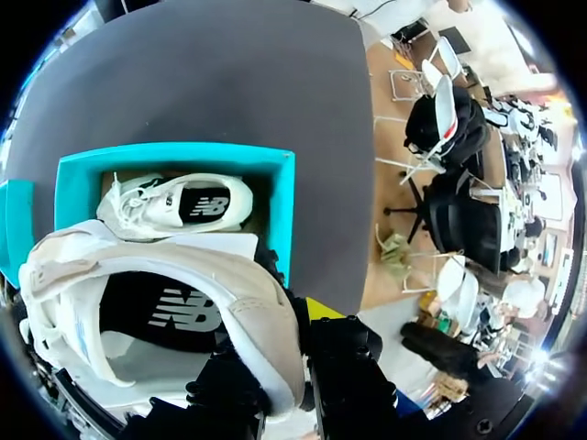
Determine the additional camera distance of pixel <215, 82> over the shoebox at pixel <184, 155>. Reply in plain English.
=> Pixel <215, 82> is more remote from the camera than the shoebox at pixel <184, 155> by 3.4 inches.
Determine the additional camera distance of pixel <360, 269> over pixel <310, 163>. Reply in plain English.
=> Pixel <360, 269> is more remote from the camera than pixel <310, 163> by 2.3 inches.
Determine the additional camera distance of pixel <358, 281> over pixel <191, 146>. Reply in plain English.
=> Pixel <358, 281> is more remote from the camera than pixel <191, 146> by 9.6 inches.
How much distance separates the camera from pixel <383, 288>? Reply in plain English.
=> Pixel <383, 288> has a depth from the camera of 55.5 inches.
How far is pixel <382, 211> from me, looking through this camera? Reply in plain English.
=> Pixel <382, 211> lies at roughly 52.3 inches from the camera.
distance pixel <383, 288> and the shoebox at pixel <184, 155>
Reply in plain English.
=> From pixel <383, 288> to the shoebox at pixel <184, 155> it is 63.7 inches.
